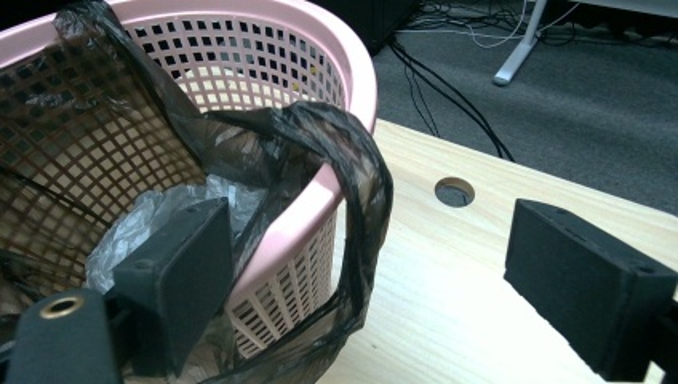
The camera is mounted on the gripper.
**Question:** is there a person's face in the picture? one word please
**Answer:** no

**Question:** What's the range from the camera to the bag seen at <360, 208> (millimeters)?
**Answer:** The camera is 122 mm from the bag seen at <360, 208>.

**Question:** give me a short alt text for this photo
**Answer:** gripper over a pink basket with a black liner

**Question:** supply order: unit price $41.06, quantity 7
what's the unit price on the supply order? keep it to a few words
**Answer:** $41.06

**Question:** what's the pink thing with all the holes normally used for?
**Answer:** holding trash

